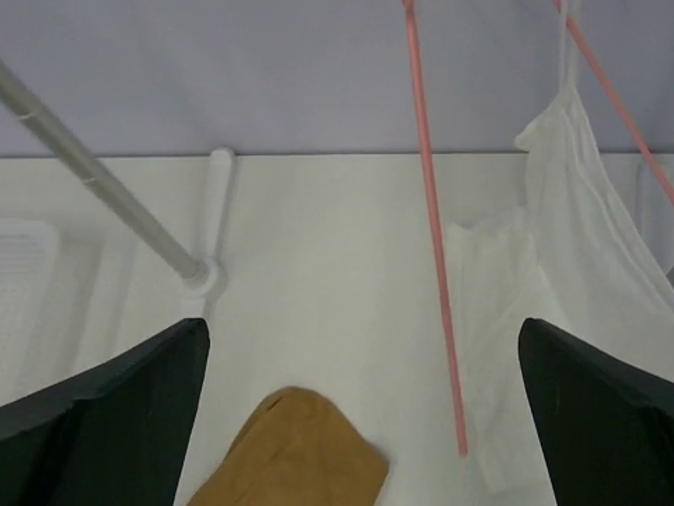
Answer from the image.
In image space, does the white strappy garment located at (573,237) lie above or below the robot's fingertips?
above
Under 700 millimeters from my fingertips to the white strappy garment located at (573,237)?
yes
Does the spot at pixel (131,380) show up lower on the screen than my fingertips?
yes
